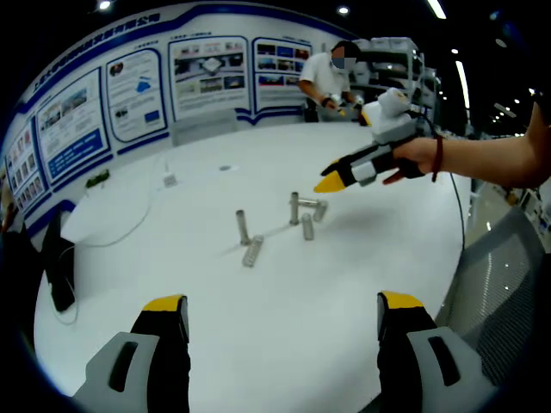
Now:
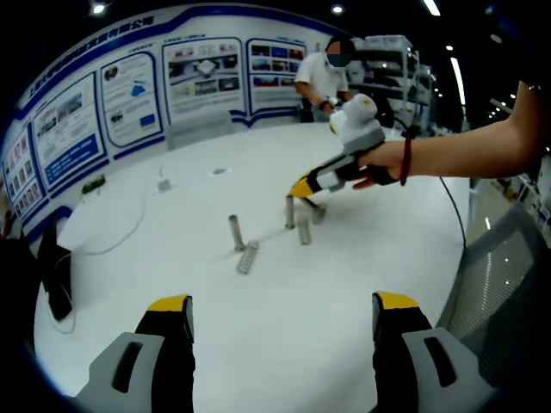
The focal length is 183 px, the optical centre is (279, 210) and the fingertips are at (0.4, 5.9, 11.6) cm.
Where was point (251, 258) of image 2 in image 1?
[256, 253]
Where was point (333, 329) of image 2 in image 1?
[336, 326]
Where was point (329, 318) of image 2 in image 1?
[332, 314]
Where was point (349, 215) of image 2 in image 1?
[353, 213]
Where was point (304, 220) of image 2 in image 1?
[307, 217]
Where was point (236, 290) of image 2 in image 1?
[239, 284]
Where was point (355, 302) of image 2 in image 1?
[357, 299]
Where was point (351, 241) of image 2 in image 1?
[354, 239]
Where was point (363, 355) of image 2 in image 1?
[365, 354]
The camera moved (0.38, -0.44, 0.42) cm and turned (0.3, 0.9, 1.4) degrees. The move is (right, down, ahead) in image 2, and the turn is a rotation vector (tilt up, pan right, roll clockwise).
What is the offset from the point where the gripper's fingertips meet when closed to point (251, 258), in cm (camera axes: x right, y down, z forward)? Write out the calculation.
In image 1: (256, 253)
Lens distortion: small
With the camera's turn undone = (256, 253) rotated by (-0.3, -0.9, -1.4) degrees = (254, 255)
Shift in x = 254 - 251 = 3 px, too small to triangulate
Estimated depth ≈ 24.7 cm
Right of the camera ≈ -3.8 cm
Down from the camera ≈ 6.7 cm
Offset = (right, down, depth) - fingertips = (-3.8, 6.7, 24.7) - (0.4, 5.9, 11.6) = (-4.2, 0.8, 13.1) cm
Between the fingers? no
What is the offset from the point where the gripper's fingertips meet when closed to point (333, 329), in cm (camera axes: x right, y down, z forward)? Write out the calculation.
In image 1: (336, 326)
Lens distortion: too large to triangulate
Estimated depth ≈ 15.8 cm
Right of the camera ≈ 5.8 cm
Down from the camera ≈ 12.7 cm
Offset = (right, down, depth) - fingertips = (5.8, 12.7, 15.8) - (0.4, 5.9, 11.6) = (5.4, 6.8, 4.2) cm
Between the fingers? no
